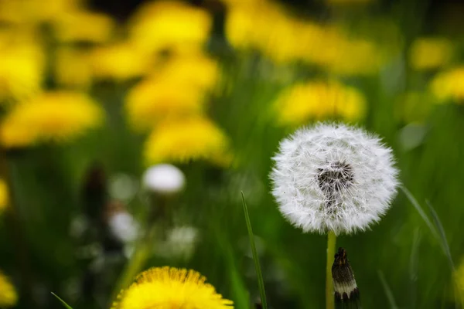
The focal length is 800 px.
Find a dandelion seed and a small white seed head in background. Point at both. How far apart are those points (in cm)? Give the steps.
Dandelion seed: at (334, 179), depth ≈ 25.1 cm
Small white seed head in background: at (164, 179), depth ≈ 34.5 cm
Gap across the image ≈ 6.2 cm
Depth gap = 34.5 − 25.1 = 9.4 cm
Straight-line distance = √(gap across the image² + depth gap²) = √(6.2² + 9.4²) = 11.3 cm
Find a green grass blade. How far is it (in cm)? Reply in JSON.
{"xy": [441, 235], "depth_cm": 25.1}
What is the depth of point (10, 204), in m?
0.367
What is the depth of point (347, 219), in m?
0.243
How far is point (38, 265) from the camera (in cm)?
42.8
